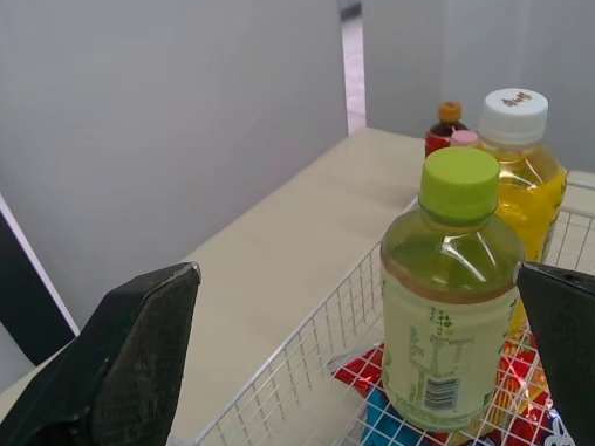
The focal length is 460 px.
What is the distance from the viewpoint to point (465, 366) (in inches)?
8.26

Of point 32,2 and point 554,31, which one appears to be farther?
point 554,31

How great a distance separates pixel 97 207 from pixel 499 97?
602mm

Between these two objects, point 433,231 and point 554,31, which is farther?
point 554,31

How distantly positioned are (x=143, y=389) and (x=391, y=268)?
14.9 centimetres

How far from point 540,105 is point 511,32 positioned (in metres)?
0.778

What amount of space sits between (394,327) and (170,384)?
160mm

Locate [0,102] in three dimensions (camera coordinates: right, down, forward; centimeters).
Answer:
(-34.1, -13.9, 54.3)

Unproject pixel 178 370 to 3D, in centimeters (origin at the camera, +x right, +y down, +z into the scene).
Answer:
(-2.2, 2.7, 8.5)

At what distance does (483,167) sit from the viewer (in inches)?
6.90

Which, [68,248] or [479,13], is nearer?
[68,248]

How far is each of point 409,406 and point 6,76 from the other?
0.560 meters

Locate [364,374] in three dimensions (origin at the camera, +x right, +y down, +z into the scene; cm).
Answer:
(5.5, 12.3, 37.0)

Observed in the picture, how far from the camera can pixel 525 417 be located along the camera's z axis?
287mm

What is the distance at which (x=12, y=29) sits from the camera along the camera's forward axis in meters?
0.533

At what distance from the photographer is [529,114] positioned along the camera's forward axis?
19.5 centimetres

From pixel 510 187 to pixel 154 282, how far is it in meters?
0.184

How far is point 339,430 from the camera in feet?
1.236

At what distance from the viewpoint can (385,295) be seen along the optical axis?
221 mm

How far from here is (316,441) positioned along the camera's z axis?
37.1 cm

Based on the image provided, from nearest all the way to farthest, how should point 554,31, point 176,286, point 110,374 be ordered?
point 110,374 → point 176,286 → point 554,31

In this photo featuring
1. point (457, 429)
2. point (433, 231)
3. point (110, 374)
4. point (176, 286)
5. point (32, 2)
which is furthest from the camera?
point (32, 2)

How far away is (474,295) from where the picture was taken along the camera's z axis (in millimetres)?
179
